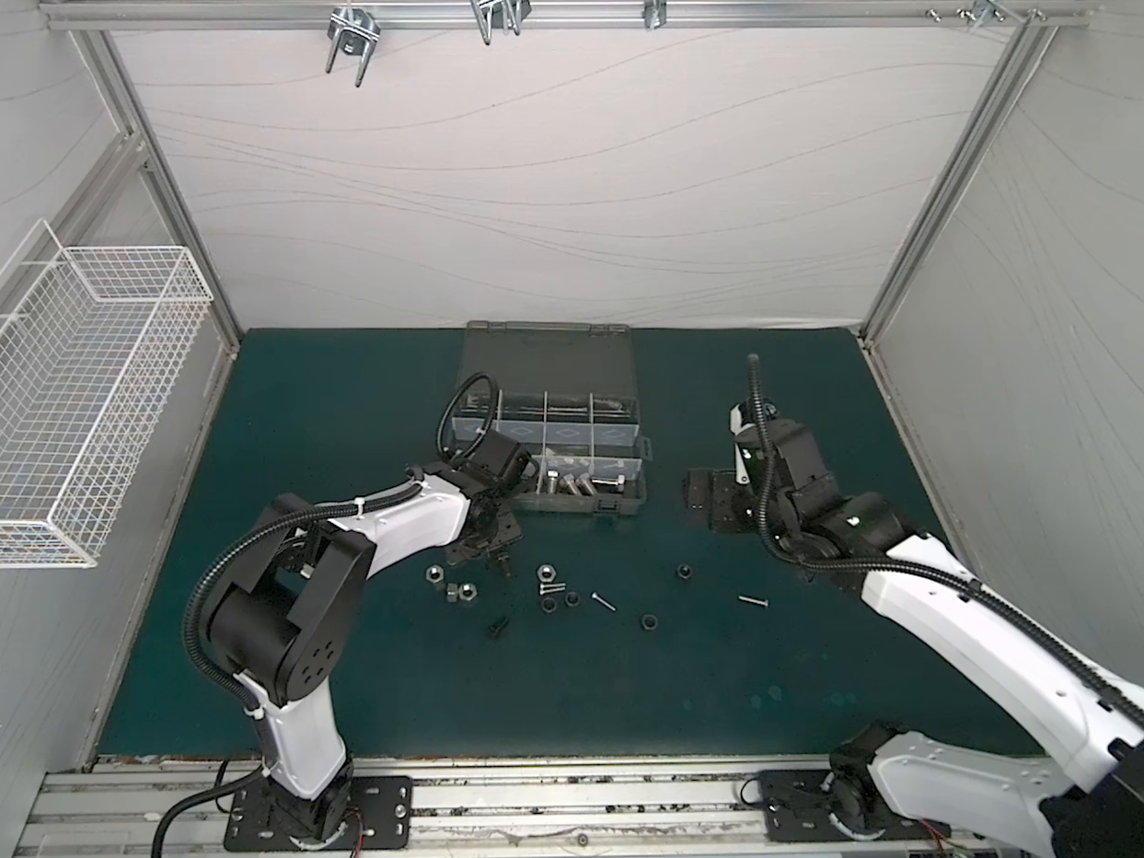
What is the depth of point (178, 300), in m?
0.756
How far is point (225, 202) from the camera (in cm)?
106.1
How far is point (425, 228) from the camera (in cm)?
111.1
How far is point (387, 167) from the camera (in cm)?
101.3
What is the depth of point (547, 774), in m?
0.785
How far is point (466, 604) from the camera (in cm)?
90.7
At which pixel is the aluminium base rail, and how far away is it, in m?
(683, 815), 0.766 m
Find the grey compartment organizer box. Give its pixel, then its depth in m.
(572, 392), 1.099 m
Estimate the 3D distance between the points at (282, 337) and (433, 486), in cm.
71.6
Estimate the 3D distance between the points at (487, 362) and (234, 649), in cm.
77.0
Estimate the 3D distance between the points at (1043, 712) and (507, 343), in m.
0.938
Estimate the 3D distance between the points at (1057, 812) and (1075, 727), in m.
0.083
